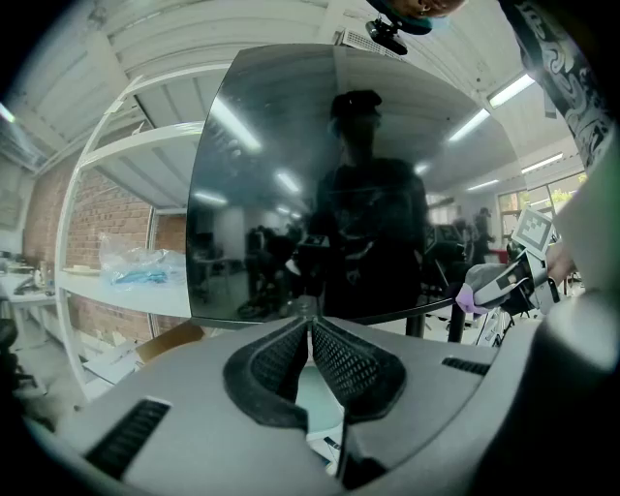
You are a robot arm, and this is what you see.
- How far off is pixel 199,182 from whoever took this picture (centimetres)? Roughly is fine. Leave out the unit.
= 19
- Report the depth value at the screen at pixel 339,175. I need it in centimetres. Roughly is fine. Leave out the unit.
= 19
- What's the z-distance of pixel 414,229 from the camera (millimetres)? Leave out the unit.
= 193
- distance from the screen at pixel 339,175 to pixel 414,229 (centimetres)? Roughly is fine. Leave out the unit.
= 14
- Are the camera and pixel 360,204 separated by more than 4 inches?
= yes
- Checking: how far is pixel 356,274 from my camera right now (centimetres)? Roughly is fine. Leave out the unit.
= 19
